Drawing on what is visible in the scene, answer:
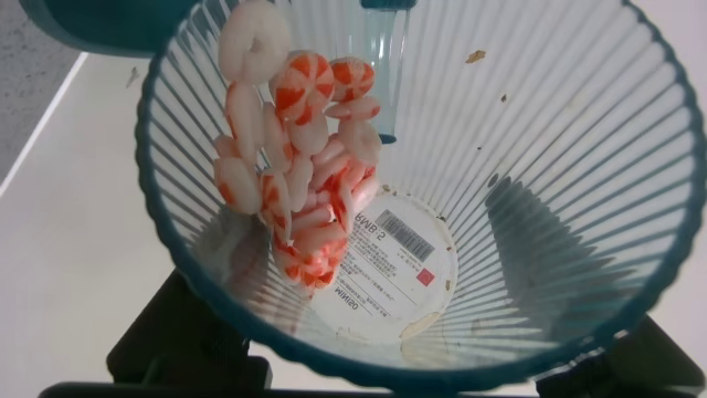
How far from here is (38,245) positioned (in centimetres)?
34.0

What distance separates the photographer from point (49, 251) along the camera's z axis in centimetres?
33.9

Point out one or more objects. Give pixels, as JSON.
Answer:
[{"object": "cup", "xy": [530, 221]}, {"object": "solid", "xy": [295, 166]}]

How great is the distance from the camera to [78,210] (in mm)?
334

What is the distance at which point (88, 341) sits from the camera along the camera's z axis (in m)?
0.333

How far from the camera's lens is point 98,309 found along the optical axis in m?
0.332

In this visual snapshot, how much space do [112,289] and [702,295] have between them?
1.544ft

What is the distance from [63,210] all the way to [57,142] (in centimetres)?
6.4

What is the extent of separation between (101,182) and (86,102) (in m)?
0.075

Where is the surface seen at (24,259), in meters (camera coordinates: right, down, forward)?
(-0.315, 0.054, 0.343)

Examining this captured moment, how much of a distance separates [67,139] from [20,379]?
9.30 inches

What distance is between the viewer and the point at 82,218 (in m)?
0.334

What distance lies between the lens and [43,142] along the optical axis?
0.329 m

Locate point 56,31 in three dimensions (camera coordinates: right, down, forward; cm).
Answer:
(-12.9, -7.5, 15.5)

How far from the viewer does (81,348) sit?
0.333 meters
